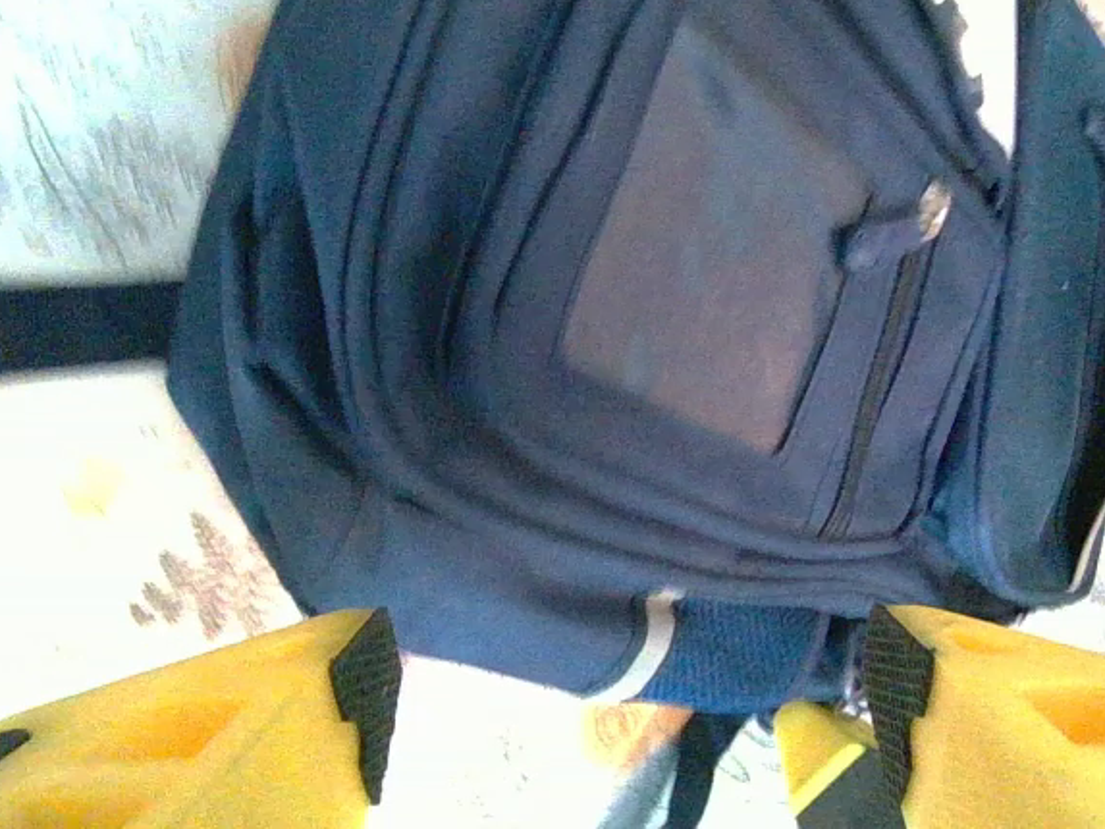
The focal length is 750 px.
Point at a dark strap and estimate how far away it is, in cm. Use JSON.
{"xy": [68, 326], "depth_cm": 19.1}
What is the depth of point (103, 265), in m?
0.197
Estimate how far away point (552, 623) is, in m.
0.191
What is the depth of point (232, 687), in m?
0.071
